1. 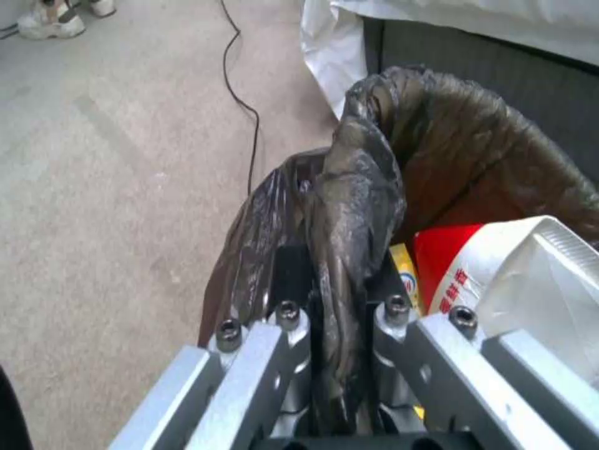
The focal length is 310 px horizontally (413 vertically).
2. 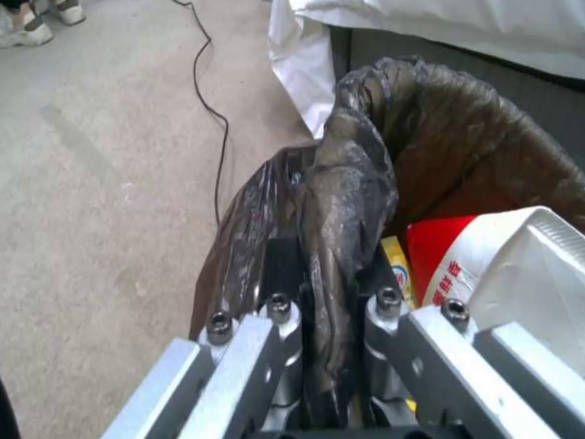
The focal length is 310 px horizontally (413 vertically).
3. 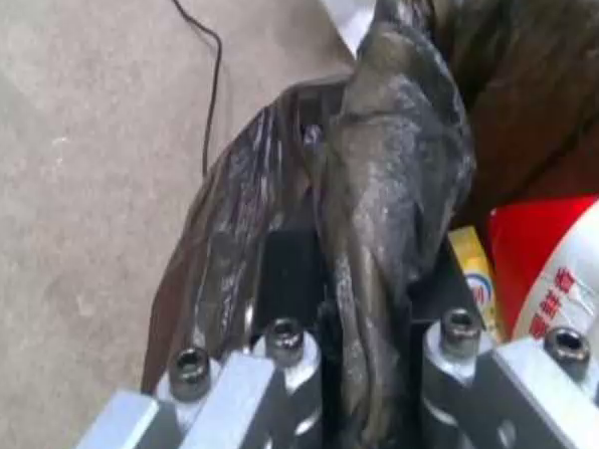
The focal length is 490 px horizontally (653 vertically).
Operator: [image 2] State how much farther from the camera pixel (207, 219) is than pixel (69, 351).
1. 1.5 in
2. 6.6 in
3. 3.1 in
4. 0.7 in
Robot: 2
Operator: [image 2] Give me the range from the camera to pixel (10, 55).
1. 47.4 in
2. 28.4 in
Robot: 1
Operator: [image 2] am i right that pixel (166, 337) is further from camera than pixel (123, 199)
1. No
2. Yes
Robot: 1
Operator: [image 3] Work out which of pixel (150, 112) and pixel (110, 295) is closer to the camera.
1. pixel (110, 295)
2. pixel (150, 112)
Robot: 1
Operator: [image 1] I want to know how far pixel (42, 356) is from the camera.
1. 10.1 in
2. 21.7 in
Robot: 2
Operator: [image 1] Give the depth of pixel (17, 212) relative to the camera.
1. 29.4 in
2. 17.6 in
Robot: 1
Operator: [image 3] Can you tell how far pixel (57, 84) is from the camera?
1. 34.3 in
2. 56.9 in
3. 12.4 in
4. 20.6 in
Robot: 1
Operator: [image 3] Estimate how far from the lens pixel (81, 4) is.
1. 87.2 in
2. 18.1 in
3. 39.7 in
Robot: 3
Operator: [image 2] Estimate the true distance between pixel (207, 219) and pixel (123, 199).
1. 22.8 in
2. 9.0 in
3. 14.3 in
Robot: 2
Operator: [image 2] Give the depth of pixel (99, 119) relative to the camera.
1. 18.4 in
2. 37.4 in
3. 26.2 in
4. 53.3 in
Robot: 2
